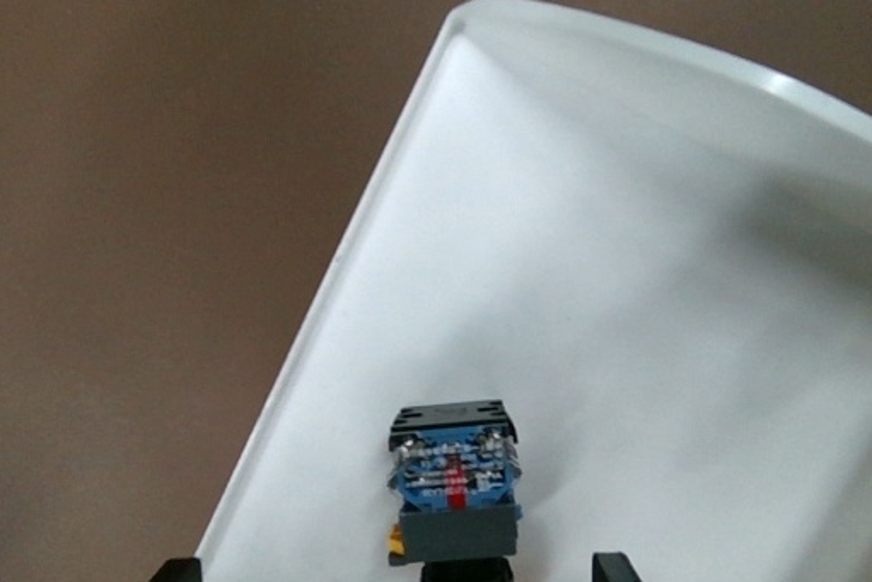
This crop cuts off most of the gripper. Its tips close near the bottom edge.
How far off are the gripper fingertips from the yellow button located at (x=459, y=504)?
5 centimetres in a straight line.
